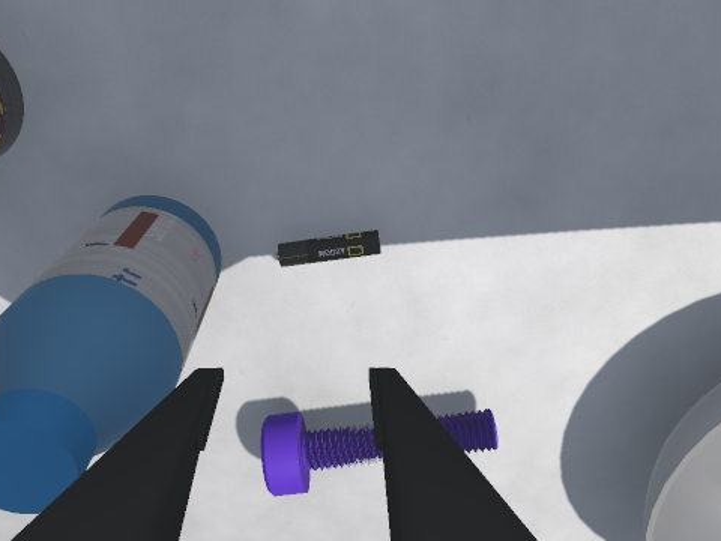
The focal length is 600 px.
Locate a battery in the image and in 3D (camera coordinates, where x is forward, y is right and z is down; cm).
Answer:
(329, 248), at (25.5, -1.3, -0.9)

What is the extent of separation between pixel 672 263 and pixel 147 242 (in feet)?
0.743

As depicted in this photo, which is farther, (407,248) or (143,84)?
(407,248)

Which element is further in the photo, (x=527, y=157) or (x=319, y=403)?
(x=319, y=403)

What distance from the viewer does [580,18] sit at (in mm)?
230

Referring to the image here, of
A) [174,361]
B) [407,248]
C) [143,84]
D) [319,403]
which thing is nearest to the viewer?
[174,361]

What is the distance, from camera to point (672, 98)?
24.5 centimetres

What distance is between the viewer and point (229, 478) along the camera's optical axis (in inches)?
12.61

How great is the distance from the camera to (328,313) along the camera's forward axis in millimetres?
280

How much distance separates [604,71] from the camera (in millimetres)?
239

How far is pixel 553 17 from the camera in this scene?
0.753ft

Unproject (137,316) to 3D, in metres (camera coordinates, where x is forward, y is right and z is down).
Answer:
(0.176, -0.066, 0.014)

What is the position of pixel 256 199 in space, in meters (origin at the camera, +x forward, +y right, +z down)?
(0.255, -0.045, -0.030)

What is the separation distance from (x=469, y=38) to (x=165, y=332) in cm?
15.6

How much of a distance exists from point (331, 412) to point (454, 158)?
0.141 meters

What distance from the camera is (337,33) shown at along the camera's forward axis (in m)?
0.229

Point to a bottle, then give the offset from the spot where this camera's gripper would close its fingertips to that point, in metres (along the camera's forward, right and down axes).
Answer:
(87,350), offset (-0.016, -0.056, -0.008)

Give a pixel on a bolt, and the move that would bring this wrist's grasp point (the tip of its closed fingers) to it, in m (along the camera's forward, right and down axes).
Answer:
[343, 447], offset (0.103, 0.011, 0.052)

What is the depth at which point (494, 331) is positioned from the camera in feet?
0.944

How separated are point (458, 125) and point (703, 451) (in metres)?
0.220
